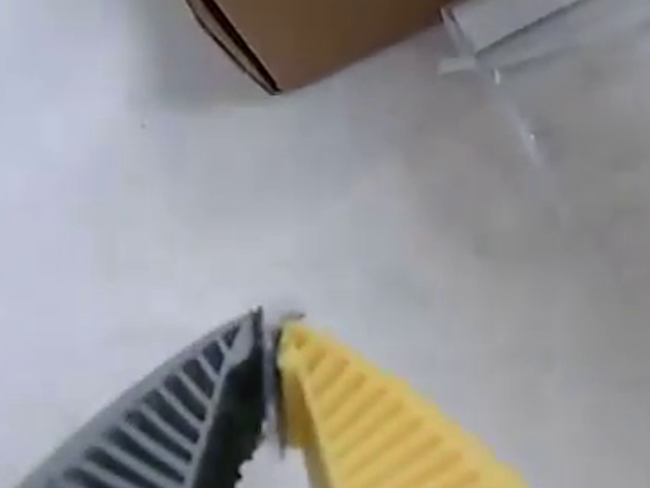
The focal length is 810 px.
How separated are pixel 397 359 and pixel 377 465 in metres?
0.097

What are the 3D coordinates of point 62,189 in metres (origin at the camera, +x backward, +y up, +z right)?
(-0.279, 0.019, -0.090)

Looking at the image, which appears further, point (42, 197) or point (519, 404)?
point (42, 197)

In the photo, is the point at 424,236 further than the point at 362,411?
Yes

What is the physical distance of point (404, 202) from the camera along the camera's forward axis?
0.708 feet

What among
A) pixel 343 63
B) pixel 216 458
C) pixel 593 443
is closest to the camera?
pixel 216 458

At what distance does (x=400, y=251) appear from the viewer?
0.691 ft

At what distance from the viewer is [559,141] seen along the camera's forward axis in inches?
8.02

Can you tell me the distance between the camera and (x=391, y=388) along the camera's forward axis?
0.389ft

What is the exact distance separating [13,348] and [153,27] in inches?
4.81

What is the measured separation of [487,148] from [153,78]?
0.129 metres

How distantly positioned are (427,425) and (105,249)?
0.172m

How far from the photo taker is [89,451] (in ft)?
0.341

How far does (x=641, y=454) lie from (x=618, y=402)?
0.011m

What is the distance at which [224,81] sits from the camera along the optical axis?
0.265m

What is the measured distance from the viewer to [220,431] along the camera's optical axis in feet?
0.367

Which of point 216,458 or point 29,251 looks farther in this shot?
point 29,251

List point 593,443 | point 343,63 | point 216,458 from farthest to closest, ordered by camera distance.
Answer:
point 343,63
point 593,443
point 216,458

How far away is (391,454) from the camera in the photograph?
105 mm

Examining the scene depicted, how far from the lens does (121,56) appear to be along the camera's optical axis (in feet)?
0.968

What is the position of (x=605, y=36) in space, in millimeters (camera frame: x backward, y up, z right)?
(-209, 54, 73)

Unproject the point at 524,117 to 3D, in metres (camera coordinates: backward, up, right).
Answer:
(-0.210, 0.033, 0.052)

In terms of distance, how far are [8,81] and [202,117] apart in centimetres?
10.3
